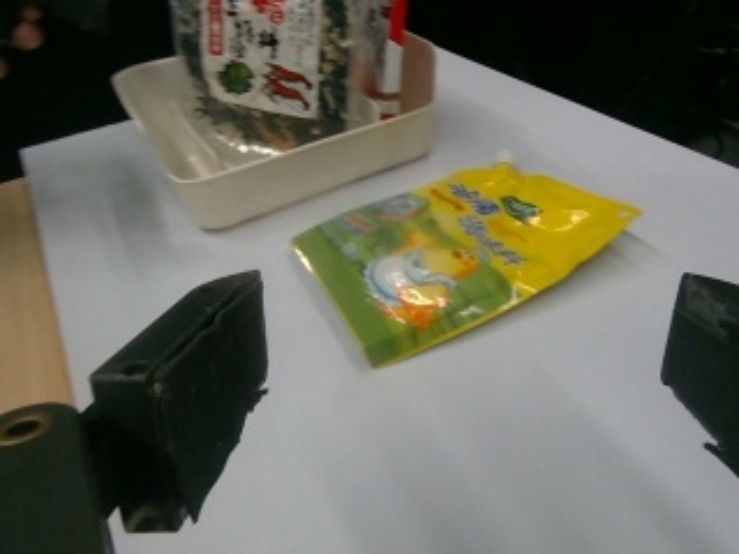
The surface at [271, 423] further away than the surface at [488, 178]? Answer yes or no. No.
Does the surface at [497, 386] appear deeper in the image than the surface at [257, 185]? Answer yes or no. No.
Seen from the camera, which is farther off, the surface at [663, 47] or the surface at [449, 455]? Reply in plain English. Between the surface at [663, 47] and the surface at [449, 455], the one lying at greater depth is the surface at [663, 47].
